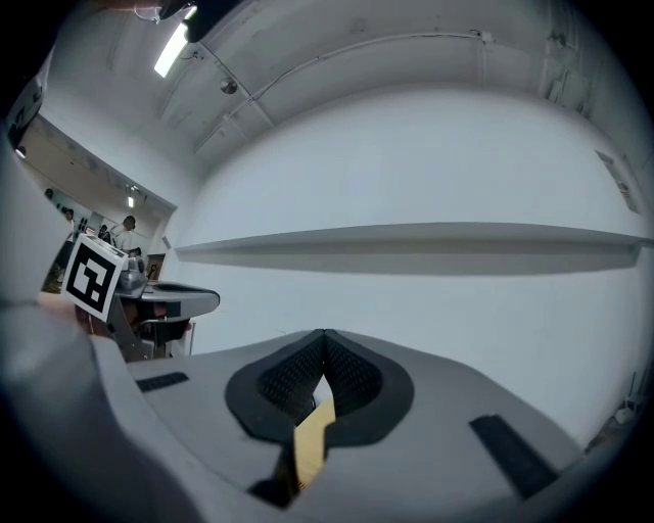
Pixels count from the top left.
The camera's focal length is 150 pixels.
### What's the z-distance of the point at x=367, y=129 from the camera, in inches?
Depth: 32.8 inches.

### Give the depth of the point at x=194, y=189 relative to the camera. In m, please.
2.106 metres or so.

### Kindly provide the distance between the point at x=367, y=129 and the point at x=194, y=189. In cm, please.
About 291.1 centimetres.

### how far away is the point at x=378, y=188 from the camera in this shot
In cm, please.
It's roughly 63.5 centimetres from the lens.

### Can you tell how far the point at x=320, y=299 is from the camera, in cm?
Somewhere near 74.9 centimetres.

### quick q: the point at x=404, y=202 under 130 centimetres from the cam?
Yes

